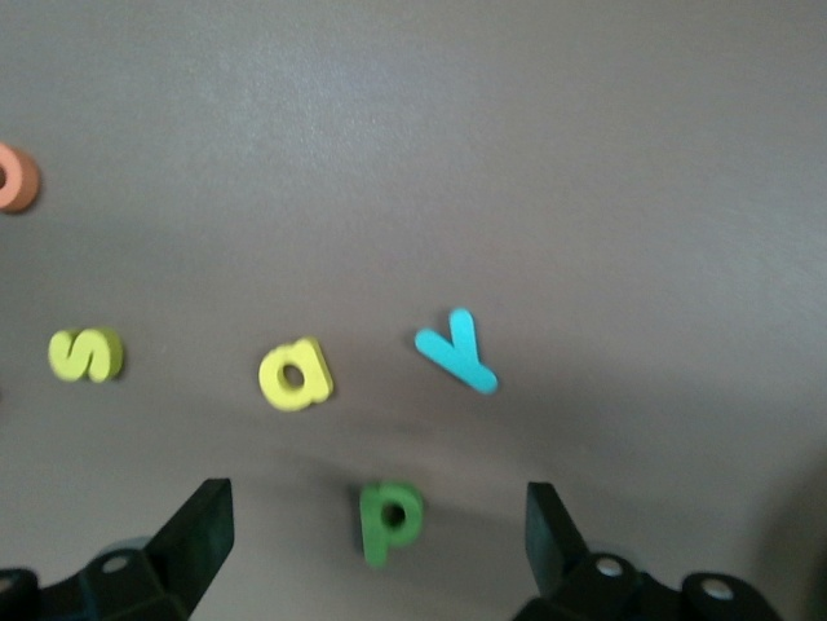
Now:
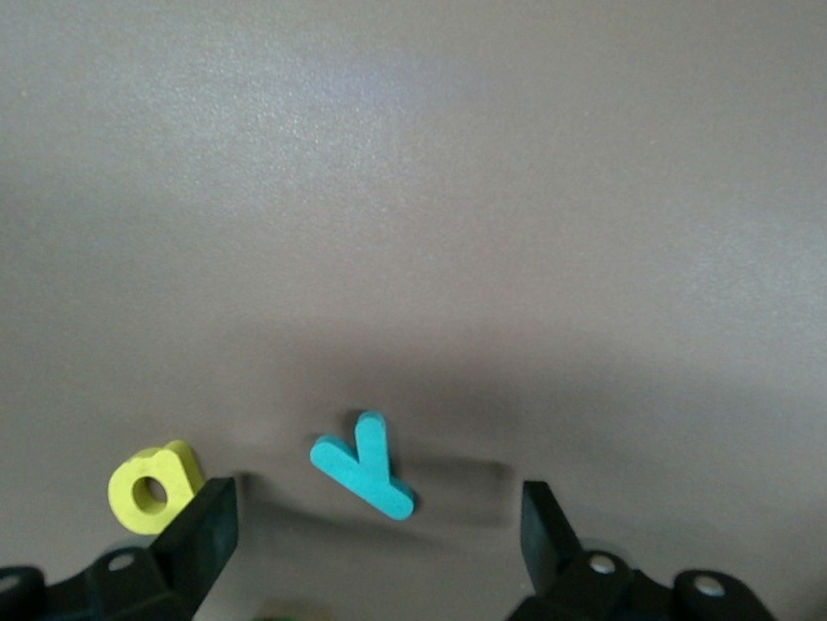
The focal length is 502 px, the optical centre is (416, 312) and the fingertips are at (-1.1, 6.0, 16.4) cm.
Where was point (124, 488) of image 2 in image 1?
[272, 372]
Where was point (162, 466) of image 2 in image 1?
[300, 355]
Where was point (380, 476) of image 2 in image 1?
[471, 357]
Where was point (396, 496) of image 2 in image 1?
[483, 372]
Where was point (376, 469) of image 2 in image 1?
[468, 351]
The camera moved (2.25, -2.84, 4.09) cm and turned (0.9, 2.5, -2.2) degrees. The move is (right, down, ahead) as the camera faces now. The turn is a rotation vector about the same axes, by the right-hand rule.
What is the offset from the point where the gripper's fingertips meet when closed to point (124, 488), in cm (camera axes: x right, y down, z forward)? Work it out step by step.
Match in image 1: (272, 372)
Lens distortion: small
Without the rotation = (272, 372) rotated by (-0.9, -2.5, 2.2) degrees = (245, 375)
Disparity in x = 245 - 124 = 121 px
Pixels from centre = 245 - 416 = -171 px
Depth = (focal length * move right - pixels from centre * move ahead) / disparity = (502 * 2.25 - (-171) * 4.09) / 121 = (1129.5 - (-699.39)) / 121 = 1828.89 / 121 = 15.1 cm
Right of the camera ~ -8.9 cm
Down from the camera ~ 5.4 cm
Offset = (right, down, depth) - fingertips = (-8.9, 5.4, 15.1) - (-1.1, 6.0, 16.4) = (-7.8, -0.6, -1.3) cm
Would closing now pinch that exact spot? no
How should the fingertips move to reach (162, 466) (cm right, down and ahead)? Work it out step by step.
Match in image 1: (300, 355)
Lens distortion: small
Without the rotation = (300, 355) rotated by (-0.9, -2.5, 2.2) degrees = (275, 359)
Disparity in x = 275 - 162 = 113 px
Pixels from centre = 275 - 416 = -141 px
Depth = (focal length * move right - pixels from centre * move ahead) / disparity = (502 * 2.25 - (-141) * 4.09) / 113 = (1129.5 - (-576.69)) / 113 = 1706.19 / 113 = 15.1 cm
Right of the camera = (x - centre x) * depth / focal length = (162 - 416) * 15.1 / 502 = -7.6 cm
Down from the camera = (y - centre y) * depth / focal length = (466 - 312) * 15.1 / 502 = 4.6 cm
Offset = (right, down, depth) - fingertips = (-7.6, 4.6, 15.1) - (-1.1, 6.0, 16.4) = (-6.5, -1.4, -1.3) cm
Would closing now pinch that exact spot? no
